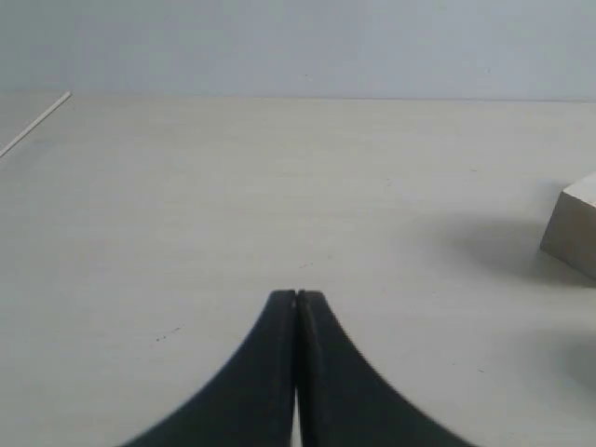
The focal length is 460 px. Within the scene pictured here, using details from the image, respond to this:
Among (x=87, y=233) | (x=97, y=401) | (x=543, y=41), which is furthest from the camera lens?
(x=543, y=41)

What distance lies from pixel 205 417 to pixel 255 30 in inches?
21.78

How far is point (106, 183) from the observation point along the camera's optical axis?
44.9cm

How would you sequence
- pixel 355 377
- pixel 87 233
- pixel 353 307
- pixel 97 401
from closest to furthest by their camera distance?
pixel 355 377 → pixel 97 401 → pixel 353 307 → pixel 87 233

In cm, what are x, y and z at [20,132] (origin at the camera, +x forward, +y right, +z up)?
(53.2, -31.7, 8.0)

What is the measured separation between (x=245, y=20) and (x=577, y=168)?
1.313 ft

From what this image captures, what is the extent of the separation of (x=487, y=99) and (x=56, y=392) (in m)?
0.570

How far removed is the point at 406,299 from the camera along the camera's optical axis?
1.068 feet

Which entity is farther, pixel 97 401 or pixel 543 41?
pixel 543 41

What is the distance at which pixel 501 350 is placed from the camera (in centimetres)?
29.0

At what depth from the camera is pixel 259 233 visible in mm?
386

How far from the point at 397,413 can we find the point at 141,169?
0.443 metres

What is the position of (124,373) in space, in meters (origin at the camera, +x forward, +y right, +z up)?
(0.278, -0.103, -0.103)

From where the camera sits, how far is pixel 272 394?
71mm

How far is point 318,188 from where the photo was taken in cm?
44.1

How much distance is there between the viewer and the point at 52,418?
0.256 metres

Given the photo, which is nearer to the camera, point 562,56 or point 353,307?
point 353,307

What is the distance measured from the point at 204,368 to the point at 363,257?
14.8cm

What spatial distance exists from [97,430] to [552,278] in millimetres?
316

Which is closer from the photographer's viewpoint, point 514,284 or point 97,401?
point 97,401

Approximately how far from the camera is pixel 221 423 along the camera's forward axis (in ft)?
0.204

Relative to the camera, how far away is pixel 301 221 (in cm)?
39.9

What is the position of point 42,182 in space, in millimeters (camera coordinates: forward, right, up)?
(453, -249, 19)
